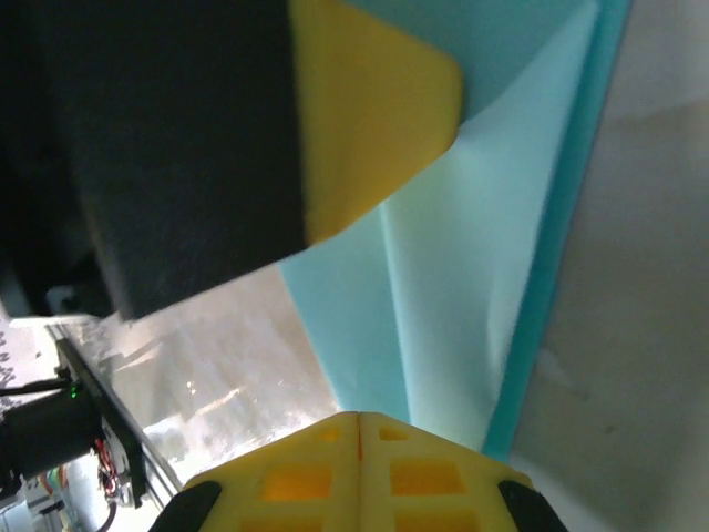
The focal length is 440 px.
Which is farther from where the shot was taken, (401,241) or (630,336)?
(401,241)

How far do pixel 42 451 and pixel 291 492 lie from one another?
387 millimetres

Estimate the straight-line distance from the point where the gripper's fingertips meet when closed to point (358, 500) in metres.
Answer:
0.034

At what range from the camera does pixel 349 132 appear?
2.40 inches

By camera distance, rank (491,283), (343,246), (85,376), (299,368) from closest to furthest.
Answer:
1. (491,283)
2. (343,246)
3. (299,368)
4. (85,376)

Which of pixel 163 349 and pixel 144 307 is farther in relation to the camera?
pixel 163 349

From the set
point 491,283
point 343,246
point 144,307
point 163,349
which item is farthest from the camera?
point 163,349

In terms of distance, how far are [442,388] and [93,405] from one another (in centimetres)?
37.8

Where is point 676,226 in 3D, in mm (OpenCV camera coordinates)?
(48, -7, 64)

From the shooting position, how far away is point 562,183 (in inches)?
2.92

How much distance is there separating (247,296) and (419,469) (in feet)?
0.342

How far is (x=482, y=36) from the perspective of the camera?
7.8 centimetres

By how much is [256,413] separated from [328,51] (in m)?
0.153

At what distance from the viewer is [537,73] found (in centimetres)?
7.3

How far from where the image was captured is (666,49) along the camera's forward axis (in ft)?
0.199

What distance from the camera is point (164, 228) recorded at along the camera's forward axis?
0.200ft

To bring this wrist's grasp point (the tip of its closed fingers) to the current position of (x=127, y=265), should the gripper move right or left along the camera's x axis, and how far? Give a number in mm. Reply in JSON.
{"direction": "left", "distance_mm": 33}

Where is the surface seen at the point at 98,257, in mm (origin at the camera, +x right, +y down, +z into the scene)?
(-38, -2, 64)

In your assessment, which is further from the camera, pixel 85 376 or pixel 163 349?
pixel 85 376

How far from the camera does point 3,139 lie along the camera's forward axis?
6.2 centimetres

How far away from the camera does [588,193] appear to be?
0.235 feet

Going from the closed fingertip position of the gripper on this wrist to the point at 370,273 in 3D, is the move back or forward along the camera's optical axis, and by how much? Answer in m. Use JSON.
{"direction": "forward", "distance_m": 0.019}

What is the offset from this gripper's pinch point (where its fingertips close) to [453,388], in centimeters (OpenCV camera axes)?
(2.2, -0.8, 0.8)

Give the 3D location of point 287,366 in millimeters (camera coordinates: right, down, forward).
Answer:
(-23, 33, 151)

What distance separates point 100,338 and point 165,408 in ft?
0.408

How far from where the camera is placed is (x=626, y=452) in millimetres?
77
